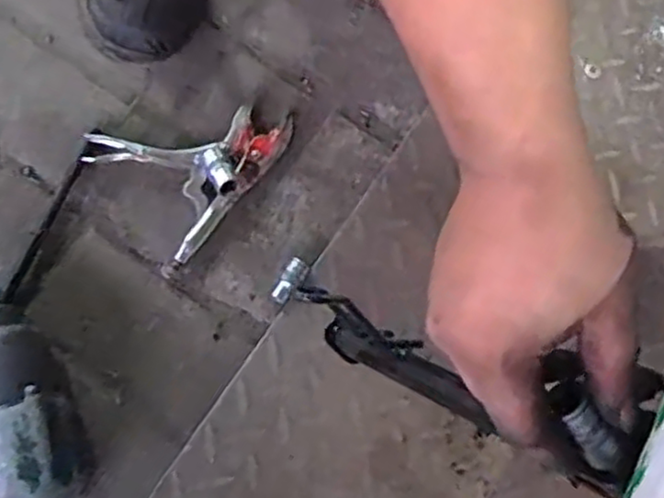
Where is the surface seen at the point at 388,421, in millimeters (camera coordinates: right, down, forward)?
(47, 145, 601)

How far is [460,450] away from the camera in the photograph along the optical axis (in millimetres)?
593

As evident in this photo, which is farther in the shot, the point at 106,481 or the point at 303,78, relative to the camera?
the point at 303,78

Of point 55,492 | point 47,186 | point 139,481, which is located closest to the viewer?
point 55,492

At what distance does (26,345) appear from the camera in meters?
0.550

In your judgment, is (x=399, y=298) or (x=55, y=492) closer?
(x=55, y=492)

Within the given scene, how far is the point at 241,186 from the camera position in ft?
2.037

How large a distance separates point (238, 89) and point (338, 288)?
0.679ft

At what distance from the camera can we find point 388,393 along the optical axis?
1.985 feet

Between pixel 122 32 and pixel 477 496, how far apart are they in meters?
0.487

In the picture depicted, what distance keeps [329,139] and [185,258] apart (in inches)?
6.63

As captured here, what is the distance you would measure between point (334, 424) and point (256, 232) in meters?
0.178

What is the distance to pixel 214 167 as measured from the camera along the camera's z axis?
1.982ft

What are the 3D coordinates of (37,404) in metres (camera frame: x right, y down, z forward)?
(-0.214, 0.113, 0.524)

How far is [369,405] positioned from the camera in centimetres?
60.3

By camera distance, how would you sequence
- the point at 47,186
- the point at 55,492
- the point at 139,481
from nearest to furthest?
the point at 55,492
the point at 139,481
the point at 47,186

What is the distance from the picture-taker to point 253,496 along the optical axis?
1.907 feet

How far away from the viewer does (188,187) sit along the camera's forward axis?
624mm

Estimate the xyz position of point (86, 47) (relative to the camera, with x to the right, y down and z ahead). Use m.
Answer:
(-0.228, -0.188, 0.669)

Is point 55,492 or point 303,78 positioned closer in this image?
point 55,492

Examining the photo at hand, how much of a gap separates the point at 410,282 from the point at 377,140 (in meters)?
0.136

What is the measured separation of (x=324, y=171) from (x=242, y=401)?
0.707 ft

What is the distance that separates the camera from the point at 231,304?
62.0cm
